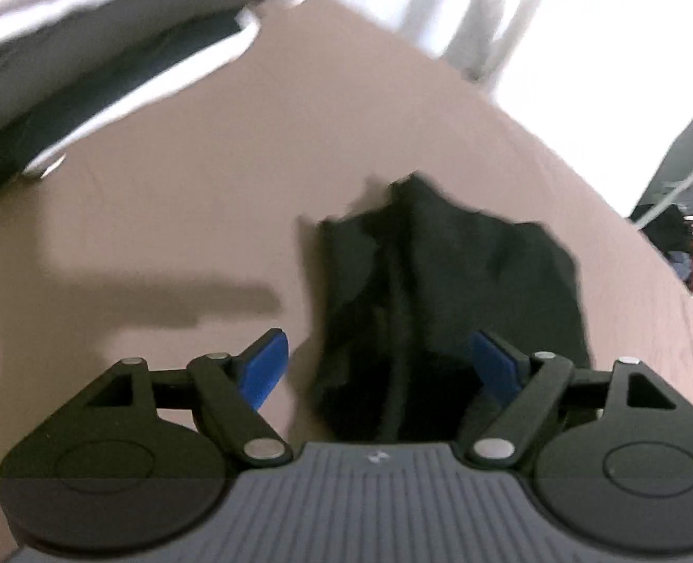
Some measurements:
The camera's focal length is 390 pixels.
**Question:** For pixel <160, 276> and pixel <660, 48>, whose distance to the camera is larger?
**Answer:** pixel <660, 48>

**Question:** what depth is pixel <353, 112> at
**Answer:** 37.5 centimeters

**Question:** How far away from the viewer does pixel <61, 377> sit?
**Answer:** 17.1 centimeters

